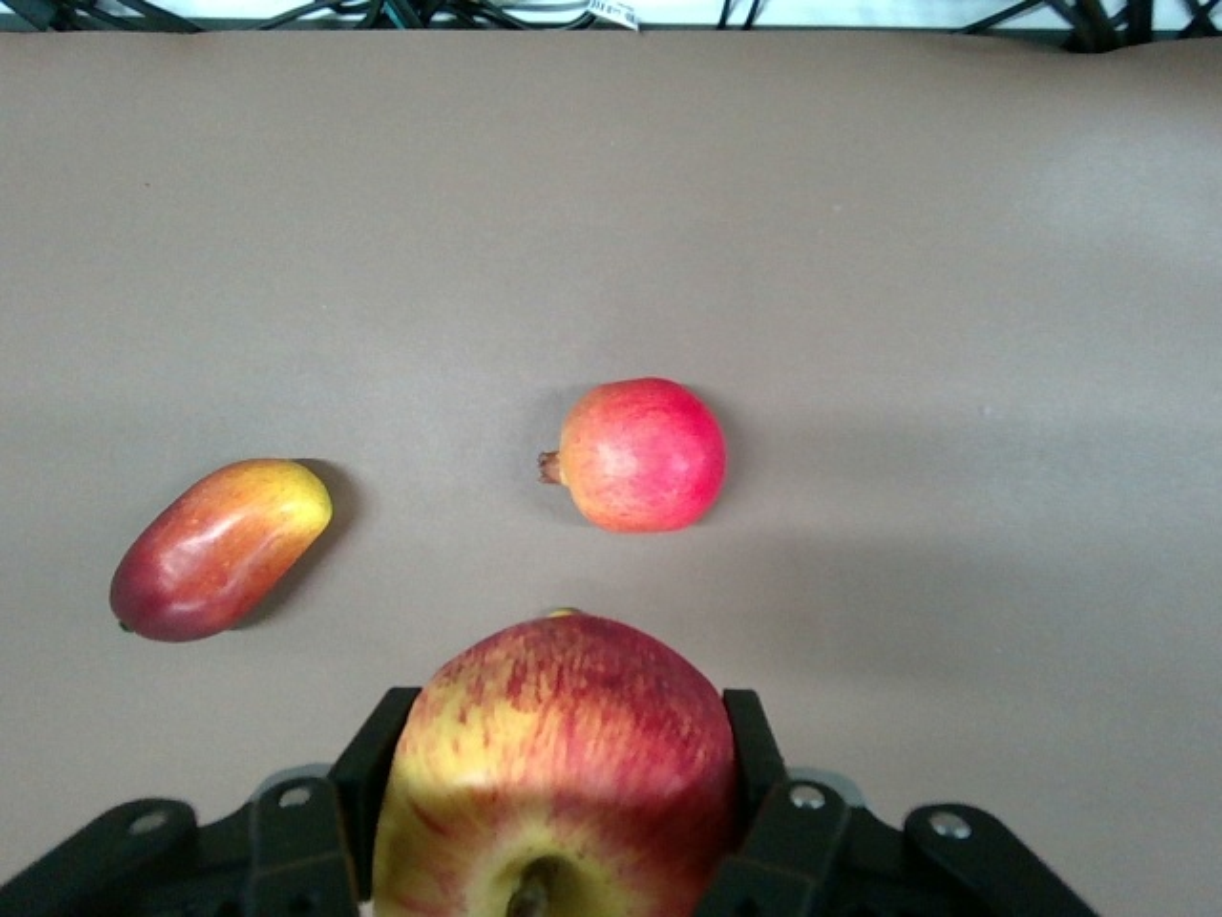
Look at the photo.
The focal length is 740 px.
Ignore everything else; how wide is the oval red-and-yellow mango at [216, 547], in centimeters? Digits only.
6.2
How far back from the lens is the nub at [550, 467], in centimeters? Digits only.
35.0
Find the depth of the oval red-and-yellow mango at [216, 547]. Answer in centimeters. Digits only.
34.9
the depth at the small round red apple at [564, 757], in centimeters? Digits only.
11.9
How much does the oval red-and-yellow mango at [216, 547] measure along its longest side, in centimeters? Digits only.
11.2
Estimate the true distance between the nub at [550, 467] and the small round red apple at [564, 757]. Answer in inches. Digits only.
9.3
